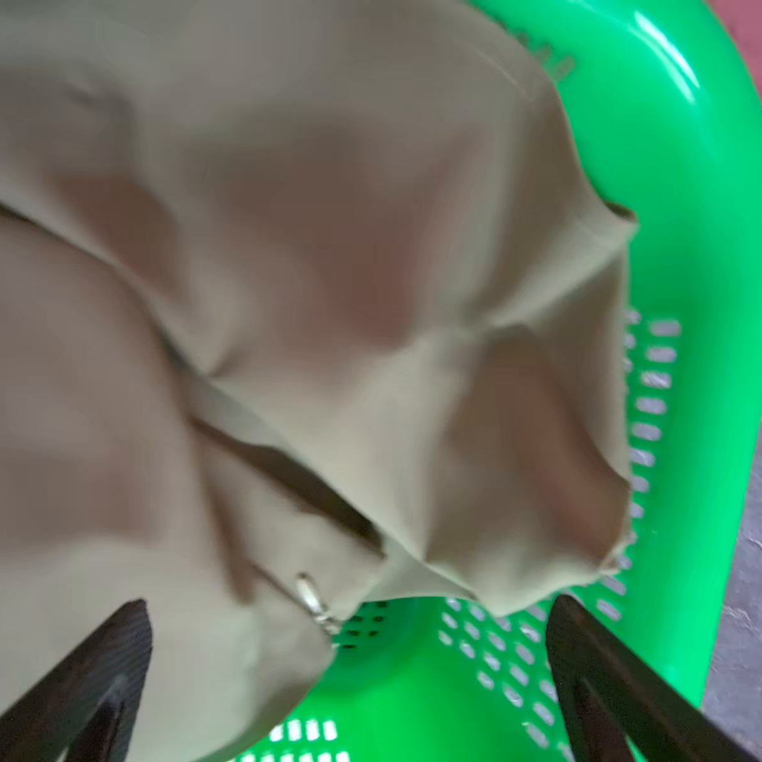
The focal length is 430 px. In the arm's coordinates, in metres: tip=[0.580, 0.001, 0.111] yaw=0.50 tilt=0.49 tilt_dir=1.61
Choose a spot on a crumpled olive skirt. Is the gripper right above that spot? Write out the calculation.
Crumpled olive skirt: at (73, 331)
Spot straight below the gripper: (306, 530)
Gap right in the image ~ -0.064 m
Gap up in the image ~ 0.062 m
Image right, in the arm's axes = (cos(yaw), sin(yaw)) = (cos(0.50), sin(0.50)) = (0.878, 0.479)
Image up, in the arm's axes = (-sin(yaw), cos(yaw)) = (-0.479, 0.878)
Move = gap right * image right + gap up * image up = -0.064 * (0.878, 0.479) + 0.062 * (-0.479, 0.878) = (-0.086, 0.024) m
Target = tip + move = (0.580, 0.001) + (-0.086, 0.024) = (0.494, 0.025) m
Length of the move = sqrt((-0.086)**2 + 0.024**2) = 0.089 m
Lined up (within 0.02 m)? 0.089 >= 0.02, so no
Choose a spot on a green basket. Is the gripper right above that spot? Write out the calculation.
Green basket: at (699, 297)
Spot straight below the gripper: (306, 530)
Gap right in the image ~ 0.105 m
Gap up in the image ~ 0.070 m
Image right, in the arm's axes = (cos(yaw), sin(yaw)) = (cos(0.50), sin(0.50)) = (0.878, 0.479)
Image up, in the arm's axes = (-sin(yaw), cos(yaw)) = (-0.479, 0.878)
Move = gap right * image right + gap up * image up = 0.105 * (0.878, 0.479) + 0.070 * (-0.479, 0.878) = (0.059, 0.112) m
Target = tip + move = (0.580, 0.001) + (0.059, 0.112) = (0.639, 0.113) m
Length of the move = sqrt(0.059**2 + 0.112**2) = 0.127 m
Lined up (within 0.02 m)? 0.127 >= 0.02, so no
